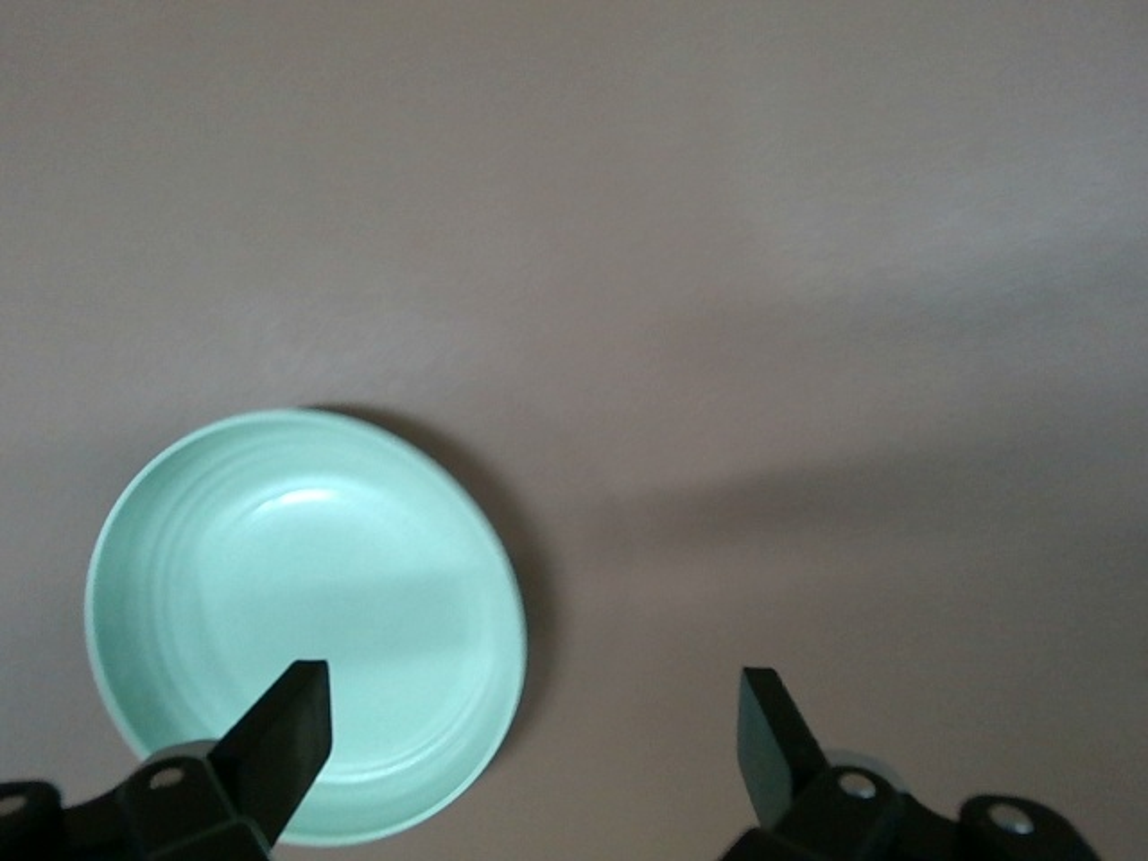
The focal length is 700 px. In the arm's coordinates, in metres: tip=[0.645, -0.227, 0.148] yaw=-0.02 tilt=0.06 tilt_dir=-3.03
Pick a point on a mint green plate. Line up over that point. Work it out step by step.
Mint green plate: at (284, 537)
Spot straight below the gripper: (578, 542)
Error right in the image ≈ -0.136 m
Error up in the image ≈ 0.004 m
Image right, in the arm's axes = (cos(yaw), sin(yaw)) = (cos(-0.02), sin(-0.02)) = (1.000, -0.020)
Image up, in the arm's axes = (-sin(yaw), cos(yaw)) = (0.020, 1.000)
Move = error right · image right + error up · image up = -0.136 · (1.000, -0.020) + 0.004 · (0.020, 1.000) = (-0.136, 0.007) m
Goal = tip + move = (0.645, -0.227) + (-0.136, 0.007) = (0.509, -0.220) m
Distance to move = √((-0.136)² + 0.007²) = 0.136 m
Lined up before the move (within 0.02 m)? 0.136 ≥ 0.02, so no
